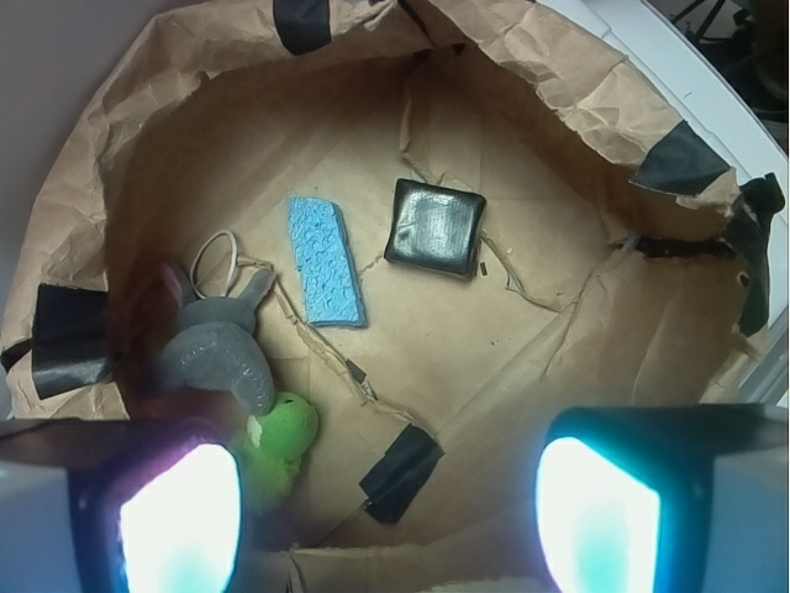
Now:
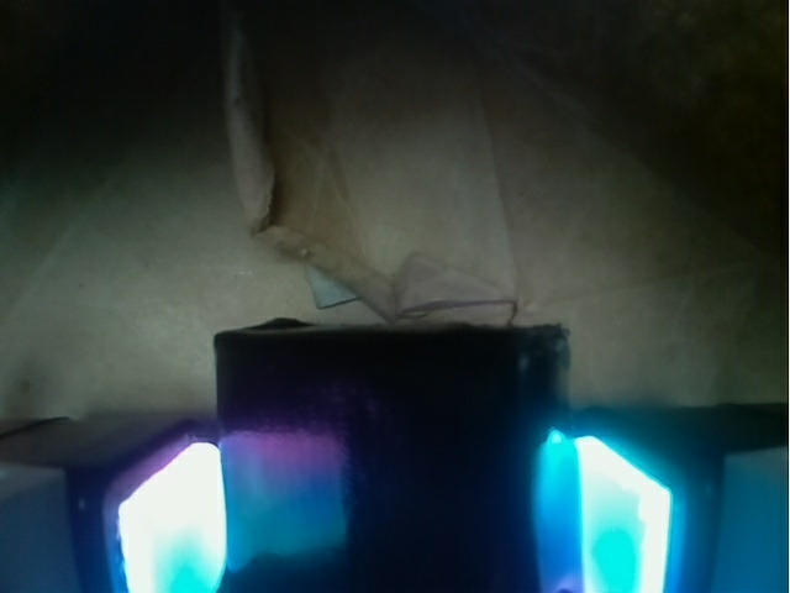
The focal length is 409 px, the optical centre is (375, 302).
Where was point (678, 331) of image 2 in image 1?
[535, 219]
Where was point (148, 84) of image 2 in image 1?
[372, 100]
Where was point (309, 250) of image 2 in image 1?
[412, 164]
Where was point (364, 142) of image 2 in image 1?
[438, 132]
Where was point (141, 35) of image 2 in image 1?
[373, 82]
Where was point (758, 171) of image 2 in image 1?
[584, 165]
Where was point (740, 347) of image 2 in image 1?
[561, 231]
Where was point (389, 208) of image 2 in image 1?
[441, 155]
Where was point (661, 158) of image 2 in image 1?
[544, 155]
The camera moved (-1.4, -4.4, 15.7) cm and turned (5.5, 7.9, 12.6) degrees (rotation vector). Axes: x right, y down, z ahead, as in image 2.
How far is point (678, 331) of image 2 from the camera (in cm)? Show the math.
In image 1: (535, 219)
Lens distortion: too large to triangulate
Estimated depth ≈ 7.7 cm
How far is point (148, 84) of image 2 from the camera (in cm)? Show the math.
In image 1: (372, 100)
Lens distortion: too large to triangulate
Estimated depth ≈ 7.0 cm
